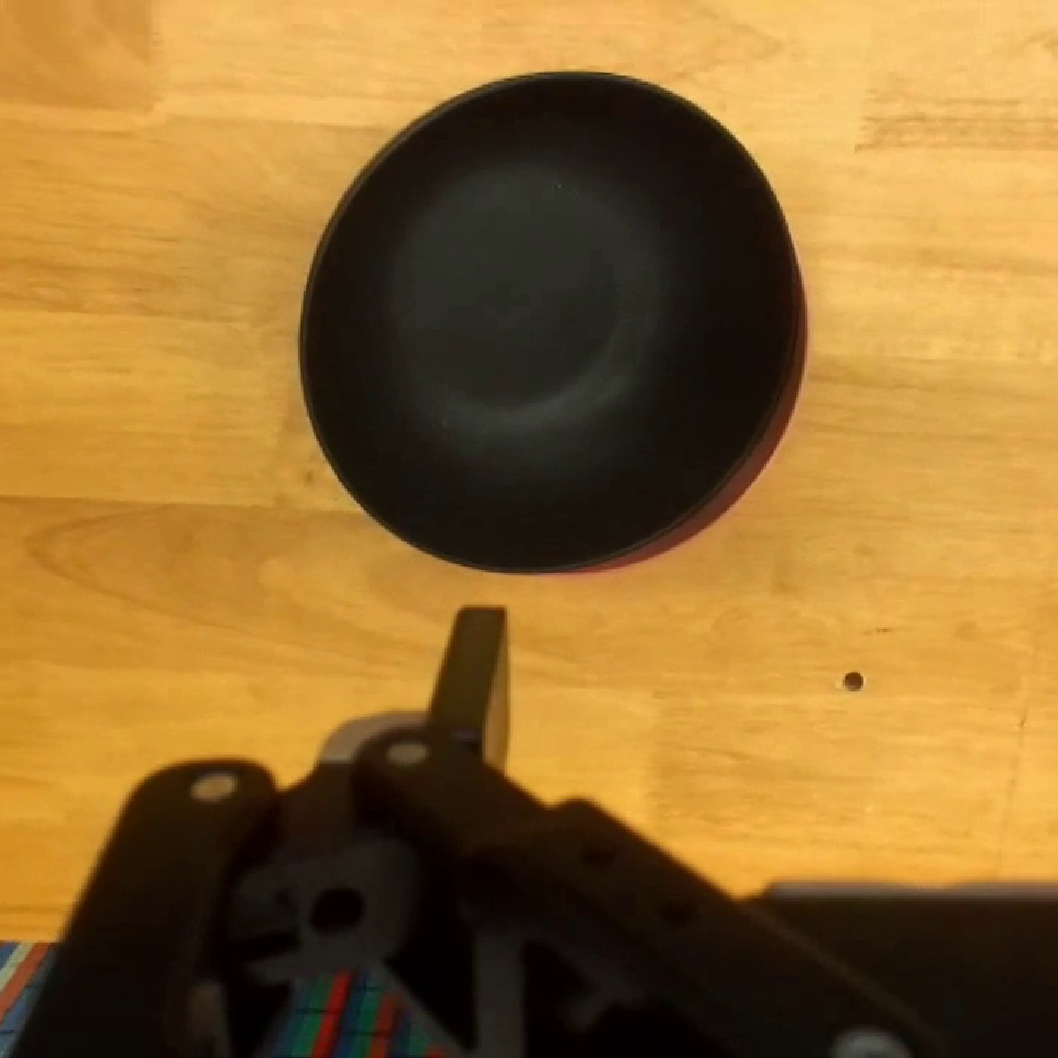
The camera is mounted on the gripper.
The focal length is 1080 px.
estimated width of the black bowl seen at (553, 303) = 17.7 cm
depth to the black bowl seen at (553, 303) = 43.3 cm
